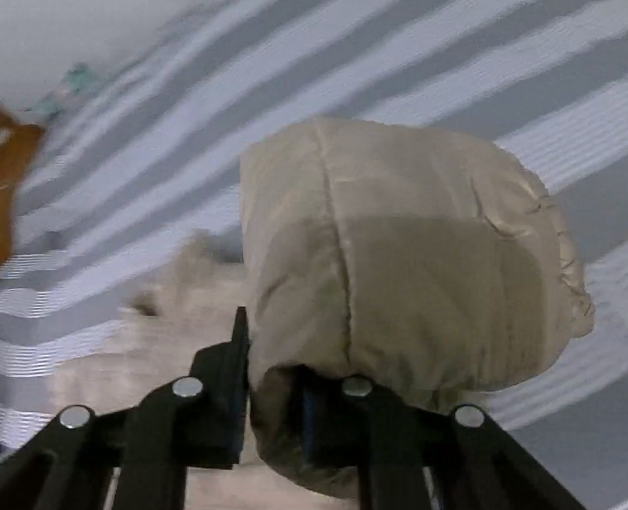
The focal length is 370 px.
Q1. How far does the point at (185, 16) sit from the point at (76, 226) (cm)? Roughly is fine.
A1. 77 cm

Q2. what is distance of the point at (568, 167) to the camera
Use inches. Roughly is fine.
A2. 11 in

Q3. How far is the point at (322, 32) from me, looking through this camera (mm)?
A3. 621 mm

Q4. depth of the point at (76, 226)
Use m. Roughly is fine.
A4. 0.92 m

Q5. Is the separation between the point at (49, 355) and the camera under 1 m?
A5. yep

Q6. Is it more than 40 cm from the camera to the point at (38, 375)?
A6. yep

